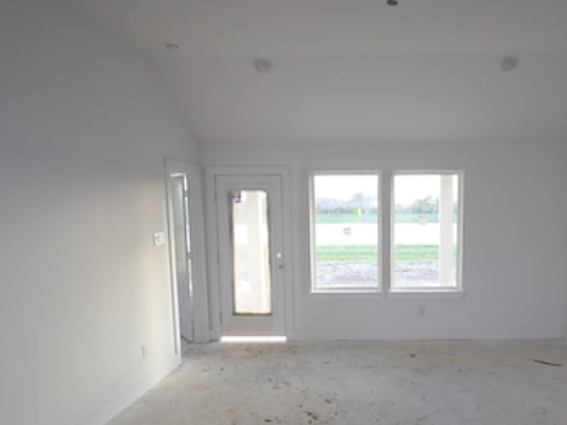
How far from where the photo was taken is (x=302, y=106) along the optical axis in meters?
5.02

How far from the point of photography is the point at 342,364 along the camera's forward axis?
4681mm

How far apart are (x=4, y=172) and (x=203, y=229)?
291 centimetres

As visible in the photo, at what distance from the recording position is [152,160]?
4.68 meters

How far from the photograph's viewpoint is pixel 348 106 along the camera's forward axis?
495cm

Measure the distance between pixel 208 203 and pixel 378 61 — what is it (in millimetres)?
2529

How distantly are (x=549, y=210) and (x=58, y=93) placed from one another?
4.71 metres

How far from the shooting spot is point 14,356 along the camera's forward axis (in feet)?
9.58

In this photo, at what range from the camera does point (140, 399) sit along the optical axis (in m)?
4.15

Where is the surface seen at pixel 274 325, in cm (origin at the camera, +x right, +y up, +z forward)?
(-9, -135, 572)

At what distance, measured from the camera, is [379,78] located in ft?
14.9

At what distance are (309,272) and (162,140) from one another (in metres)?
2.08

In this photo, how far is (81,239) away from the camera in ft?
11.7

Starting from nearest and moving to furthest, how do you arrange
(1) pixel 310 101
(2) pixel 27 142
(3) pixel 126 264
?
(2) pixel 27 142 < (3) pixel 126 264 < (1) pixel 310 101

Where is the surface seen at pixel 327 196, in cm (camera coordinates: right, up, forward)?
(54, 17, 570)

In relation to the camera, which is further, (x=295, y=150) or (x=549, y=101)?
(x=295, y=150)

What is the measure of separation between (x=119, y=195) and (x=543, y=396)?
3.76 meters

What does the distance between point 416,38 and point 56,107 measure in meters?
2.52

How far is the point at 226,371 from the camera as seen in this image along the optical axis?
4731 millimetres

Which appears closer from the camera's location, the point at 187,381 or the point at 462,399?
the point at 462,399

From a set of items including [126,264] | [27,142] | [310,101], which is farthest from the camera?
[310,101]

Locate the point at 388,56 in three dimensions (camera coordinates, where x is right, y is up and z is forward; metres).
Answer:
(0.94, 1.35, 4.30)
